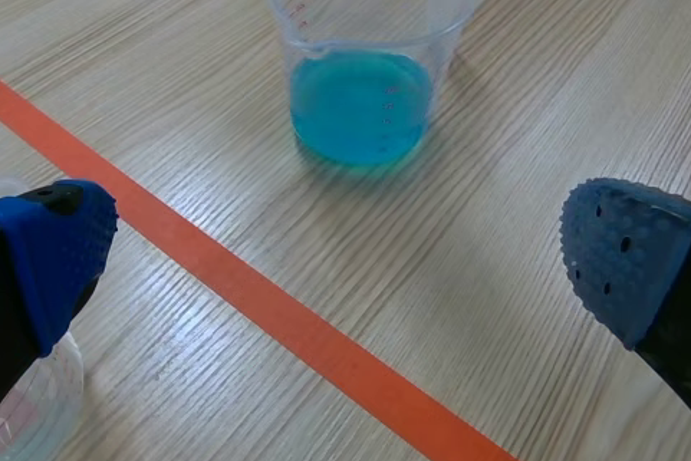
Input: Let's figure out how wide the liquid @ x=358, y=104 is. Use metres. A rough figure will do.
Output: About 0.07 metres across.
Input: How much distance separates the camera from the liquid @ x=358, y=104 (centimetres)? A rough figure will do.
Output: 26 centimetres, roughly.
